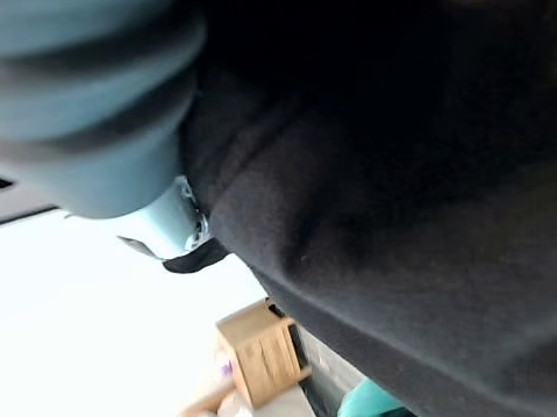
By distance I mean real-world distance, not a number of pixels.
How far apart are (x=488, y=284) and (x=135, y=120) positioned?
92 mm

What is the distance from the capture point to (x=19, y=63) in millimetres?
65

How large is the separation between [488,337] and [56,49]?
10.8 centimetres

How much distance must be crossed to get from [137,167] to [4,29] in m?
0.04

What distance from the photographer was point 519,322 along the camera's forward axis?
7.7cm

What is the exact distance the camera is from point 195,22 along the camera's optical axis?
8.3cm

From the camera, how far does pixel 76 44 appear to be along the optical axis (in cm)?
6.6

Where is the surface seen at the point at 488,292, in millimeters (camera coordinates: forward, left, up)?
(79, -47, -19)

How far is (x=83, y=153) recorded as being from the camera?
87 millimetres

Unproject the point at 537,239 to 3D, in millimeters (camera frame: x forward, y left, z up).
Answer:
(79, -58, -7)

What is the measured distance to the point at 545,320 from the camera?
0.247ft

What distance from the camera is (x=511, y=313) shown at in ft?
0.26

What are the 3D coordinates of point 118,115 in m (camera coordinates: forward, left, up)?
(0.085, 0.039, 0.023)

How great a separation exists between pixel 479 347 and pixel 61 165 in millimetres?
110

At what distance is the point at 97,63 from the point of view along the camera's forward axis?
69 mm

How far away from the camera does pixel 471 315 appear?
0.08m
